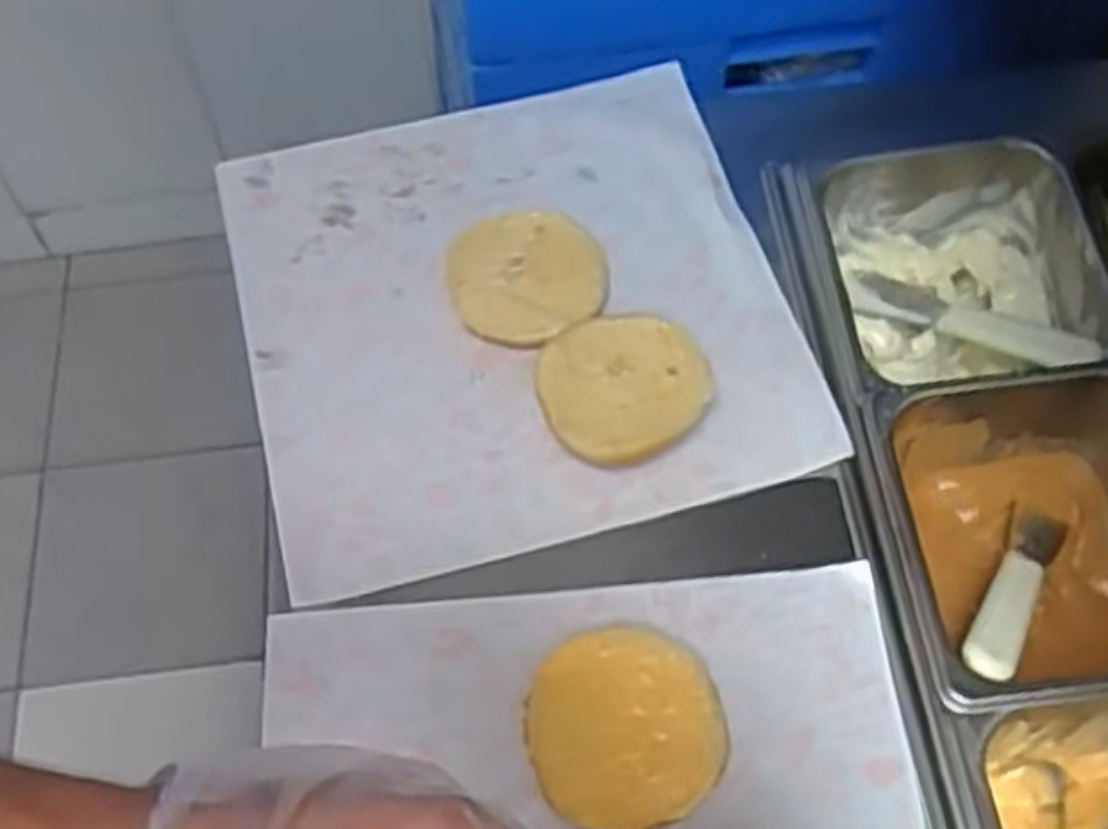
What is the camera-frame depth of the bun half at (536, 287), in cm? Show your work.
Opposite edges: (446, 279), (608, 279)
Physical size across the line of sight: about 9.4 cm
Size in the image = 608 - 446 = 162 px
Focal length: about 1180 px
Depth = focal length * physical size / size in the image = 1180 * 9.4 / 162 = 68.5 cm
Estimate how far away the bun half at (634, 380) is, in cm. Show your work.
Opposite edges: (534, 387), (713, 387)
Physical size across the line of sight: about 9.7 cm
Size in the image = 713 - 534 = 179 px
Depth = focal length * physical size / size in the image = 1180 * 9.7 / 179 = 63.9 cm
